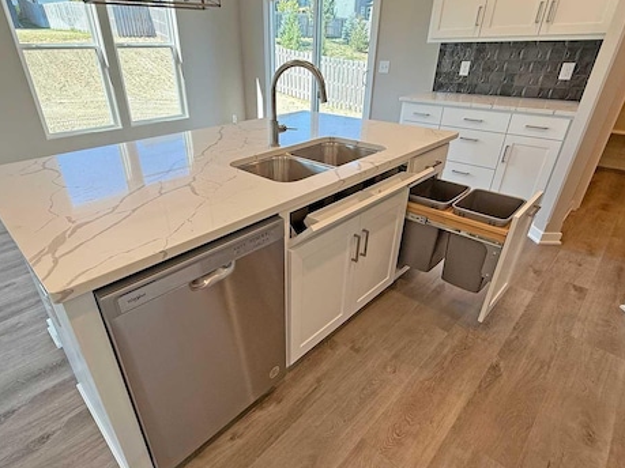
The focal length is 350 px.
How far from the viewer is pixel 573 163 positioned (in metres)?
2.59

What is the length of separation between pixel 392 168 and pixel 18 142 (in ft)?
12.9

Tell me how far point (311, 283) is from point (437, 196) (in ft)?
3.65

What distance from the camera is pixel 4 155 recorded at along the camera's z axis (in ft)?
11.0

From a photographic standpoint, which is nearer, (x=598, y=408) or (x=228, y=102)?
(x=598, y=408)

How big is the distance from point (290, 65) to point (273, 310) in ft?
3.65

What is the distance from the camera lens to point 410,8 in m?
3.48

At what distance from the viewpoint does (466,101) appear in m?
2.98

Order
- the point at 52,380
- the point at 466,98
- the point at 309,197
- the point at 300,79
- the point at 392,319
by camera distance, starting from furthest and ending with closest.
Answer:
1. the point at 300,79
2. the point at 466,98
3. the point at 392,319
4. the point at 52,380
5. the point at 309,197

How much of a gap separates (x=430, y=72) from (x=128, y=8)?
132 inches

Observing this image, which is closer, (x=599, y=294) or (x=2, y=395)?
(x=2, y=395)

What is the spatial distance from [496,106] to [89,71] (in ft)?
13.4

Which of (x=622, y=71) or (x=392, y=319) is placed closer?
(x=392, y=319)

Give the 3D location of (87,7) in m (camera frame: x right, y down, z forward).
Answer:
(-2.38, -2.38, 3.50)

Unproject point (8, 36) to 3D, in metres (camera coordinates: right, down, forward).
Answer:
(-2.95, -1.92, 3.13)

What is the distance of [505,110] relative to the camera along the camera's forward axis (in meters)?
2.75

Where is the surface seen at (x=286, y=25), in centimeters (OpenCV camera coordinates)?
(-37, -270, 455)

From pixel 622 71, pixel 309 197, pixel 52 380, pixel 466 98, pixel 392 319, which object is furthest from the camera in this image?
pixel 466 98

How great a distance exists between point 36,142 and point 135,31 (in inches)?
66.7

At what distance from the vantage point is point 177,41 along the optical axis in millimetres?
4320

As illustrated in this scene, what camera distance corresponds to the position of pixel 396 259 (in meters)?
2.03

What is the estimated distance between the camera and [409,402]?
1535 millimetres

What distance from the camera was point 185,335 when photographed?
981 mm
